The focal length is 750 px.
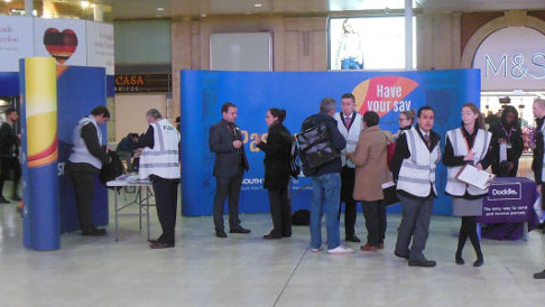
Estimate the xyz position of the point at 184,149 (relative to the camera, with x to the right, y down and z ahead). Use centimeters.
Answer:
(-129, -6, 1117)

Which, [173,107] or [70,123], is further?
[173,107]

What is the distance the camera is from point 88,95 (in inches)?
389

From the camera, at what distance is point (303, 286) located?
663 centimetres

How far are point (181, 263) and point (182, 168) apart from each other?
11.5 ft

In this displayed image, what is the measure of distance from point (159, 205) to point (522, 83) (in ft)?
54.8

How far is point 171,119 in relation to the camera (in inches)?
952

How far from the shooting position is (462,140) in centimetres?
717

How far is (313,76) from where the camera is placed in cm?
1115

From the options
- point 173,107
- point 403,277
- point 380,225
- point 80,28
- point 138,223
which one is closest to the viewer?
point 403,277

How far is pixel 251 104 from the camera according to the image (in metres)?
11.3

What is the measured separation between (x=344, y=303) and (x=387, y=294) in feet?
1.52

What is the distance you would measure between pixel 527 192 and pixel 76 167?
5.41m

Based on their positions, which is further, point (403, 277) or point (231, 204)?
point (231, 204)

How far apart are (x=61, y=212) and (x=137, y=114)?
1515 cm

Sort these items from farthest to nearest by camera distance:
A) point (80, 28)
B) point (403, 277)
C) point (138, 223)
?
point (80, 28) > point (138, 223) > point (403, 277)

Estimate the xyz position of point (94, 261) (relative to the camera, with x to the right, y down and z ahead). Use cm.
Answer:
(-185, 113, 803)

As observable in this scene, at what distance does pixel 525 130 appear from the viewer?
22224 millimetres

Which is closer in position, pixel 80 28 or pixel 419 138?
pixel 419 138

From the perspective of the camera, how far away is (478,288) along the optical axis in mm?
6384

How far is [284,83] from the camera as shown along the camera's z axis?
11216mm

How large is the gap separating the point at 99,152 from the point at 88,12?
37.3 feet

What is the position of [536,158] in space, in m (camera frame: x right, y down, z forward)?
(2.45, 0.05, 6.90)
